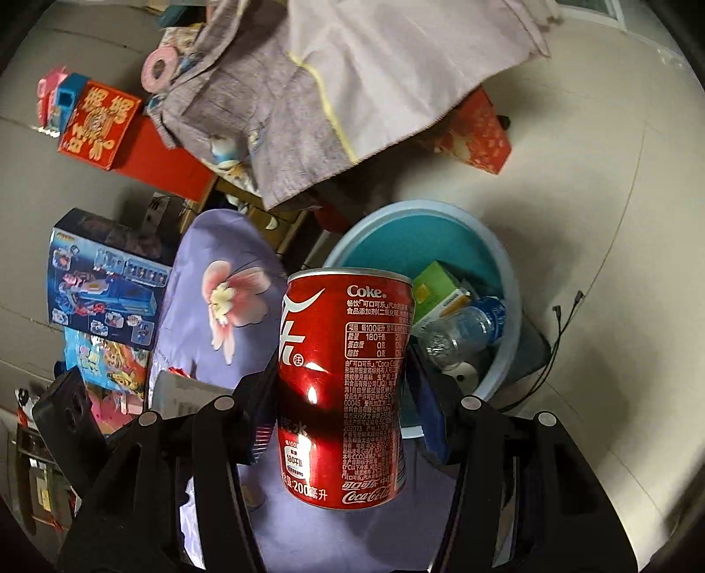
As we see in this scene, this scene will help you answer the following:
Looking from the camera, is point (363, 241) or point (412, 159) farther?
point (412, 159)

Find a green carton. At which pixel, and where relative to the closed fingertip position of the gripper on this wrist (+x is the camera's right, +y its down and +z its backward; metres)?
(434, 286), offset (0.115, -0.033, -0.226)

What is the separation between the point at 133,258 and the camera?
27.44 inches

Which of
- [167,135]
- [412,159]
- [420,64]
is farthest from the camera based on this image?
[412,159]

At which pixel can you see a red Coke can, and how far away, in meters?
(346, 388), 0.085 meters

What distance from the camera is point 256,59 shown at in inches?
18.13

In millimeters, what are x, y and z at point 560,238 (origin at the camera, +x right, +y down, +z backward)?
(497, -107, -485)

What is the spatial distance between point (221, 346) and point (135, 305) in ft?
2.408

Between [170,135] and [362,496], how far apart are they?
84.2 centimetres

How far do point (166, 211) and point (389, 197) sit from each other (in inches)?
39.13

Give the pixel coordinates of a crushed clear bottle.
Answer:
(467, 328)

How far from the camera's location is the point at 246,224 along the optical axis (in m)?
0.500

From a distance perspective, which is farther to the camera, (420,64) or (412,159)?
(412,159)

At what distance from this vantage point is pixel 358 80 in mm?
361

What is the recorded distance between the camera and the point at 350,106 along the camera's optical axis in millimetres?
382

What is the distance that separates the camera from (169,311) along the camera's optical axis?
58.7 centimetres

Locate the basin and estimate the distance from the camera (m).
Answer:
[511, 282], 0.182 m

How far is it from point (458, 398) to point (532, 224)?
2.133 ft

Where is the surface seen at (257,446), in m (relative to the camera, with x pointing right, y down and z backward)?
(-0.028, 0.051, -0.070)

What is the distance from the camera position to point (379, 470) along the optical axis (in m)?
0.081

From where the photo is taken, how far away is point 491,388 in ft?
0.561
